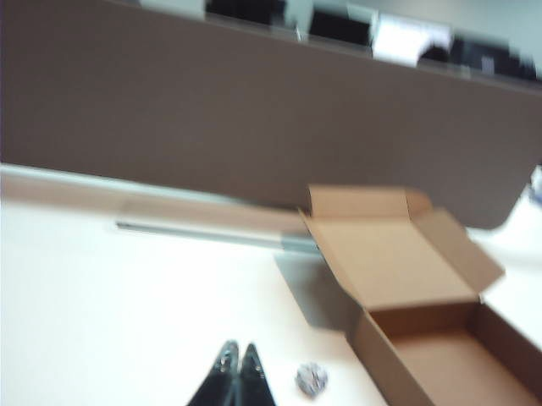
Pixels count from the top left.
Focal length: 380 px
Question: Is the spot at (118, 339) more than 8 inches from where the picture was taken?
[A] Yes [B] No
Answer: A

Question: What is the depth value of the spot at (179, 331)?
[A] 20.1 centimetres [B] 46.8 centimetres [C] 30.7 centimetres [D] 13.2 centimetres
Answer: B

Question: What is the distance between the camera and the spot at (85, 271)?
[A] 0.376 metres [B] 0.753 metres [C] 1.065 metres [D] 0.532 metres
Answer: D

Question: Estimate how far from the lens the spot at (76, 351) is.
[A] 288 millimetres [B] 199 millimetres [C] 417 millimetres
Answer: C

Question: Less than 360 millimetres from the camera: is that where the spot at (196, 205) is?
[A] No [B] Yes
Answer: A

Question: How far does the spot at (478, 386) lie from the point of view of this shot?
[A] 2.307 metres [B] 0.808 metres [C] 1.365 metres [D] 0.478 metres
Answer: D

